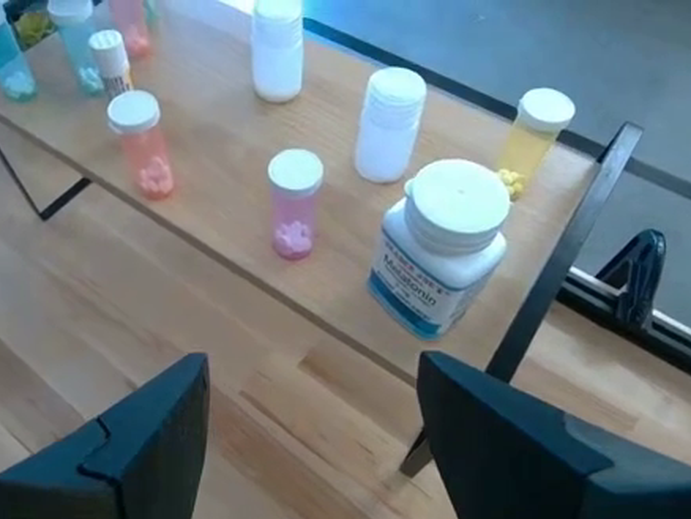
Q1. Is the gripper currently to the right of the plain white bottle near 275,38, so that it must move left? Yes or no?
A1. yes

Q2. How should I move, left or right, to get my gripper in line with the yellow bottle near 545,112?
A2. right

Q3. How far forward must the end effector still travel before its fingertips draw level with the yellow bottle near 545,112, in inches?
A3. approx. 7 in

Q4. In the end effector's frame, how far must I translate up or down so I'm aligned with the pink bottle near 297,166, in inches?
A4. 1 in up

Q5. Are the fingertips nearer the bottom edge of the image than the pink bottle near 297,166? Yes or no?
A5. yes

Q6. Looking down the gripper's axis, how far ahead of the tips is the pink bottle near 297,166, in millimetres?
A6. approx. 150 mm

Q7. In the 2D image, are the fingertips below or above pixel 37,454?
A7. above

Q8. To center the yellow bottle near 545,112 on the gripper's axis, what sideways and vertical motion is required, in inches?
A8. 5 in to the right, then 2 in up

